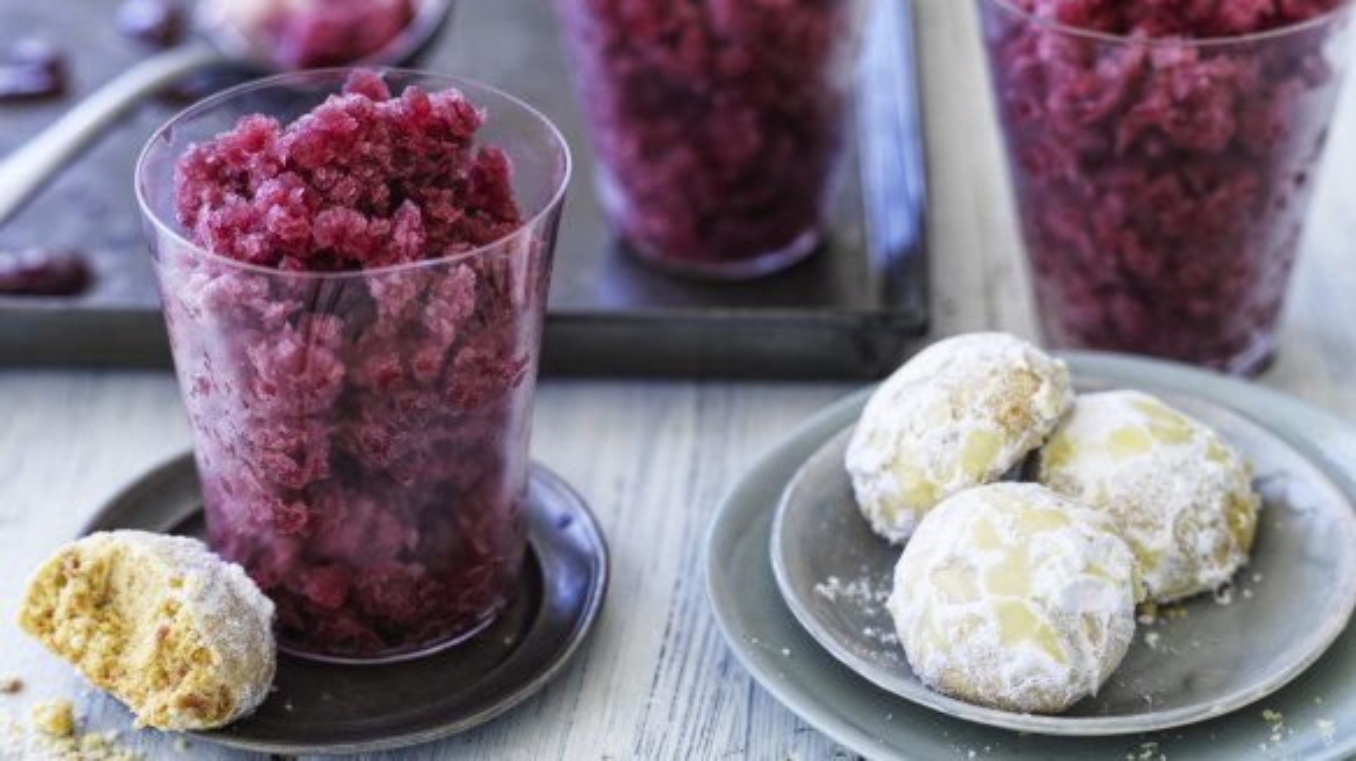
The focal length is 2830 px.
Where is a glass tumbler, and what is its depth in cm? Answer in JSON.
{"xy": [365, 397], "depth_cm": 49.7}
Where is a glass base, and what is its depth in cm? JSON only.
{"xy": [732, 265], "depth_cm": 66.8}
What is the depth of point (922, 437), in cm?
52.3
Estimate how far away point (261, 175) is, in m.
0.496
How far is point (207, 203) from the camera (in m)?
0.498
